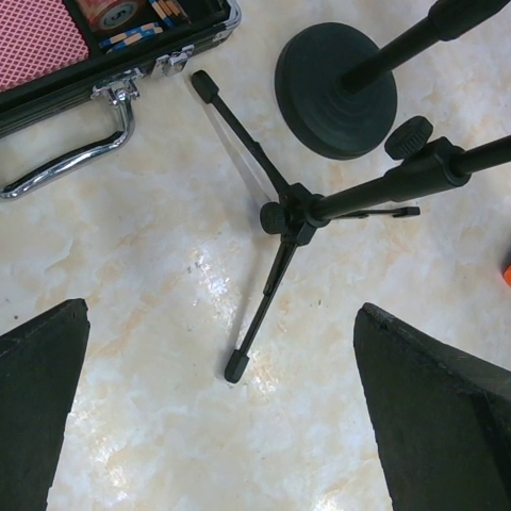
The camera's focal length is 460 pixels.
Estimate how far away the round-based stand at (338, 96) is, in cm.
35.6
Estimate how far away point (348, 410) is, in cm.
35.7
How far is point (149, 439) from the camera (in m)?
0.299
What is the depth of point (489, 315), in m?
0.421
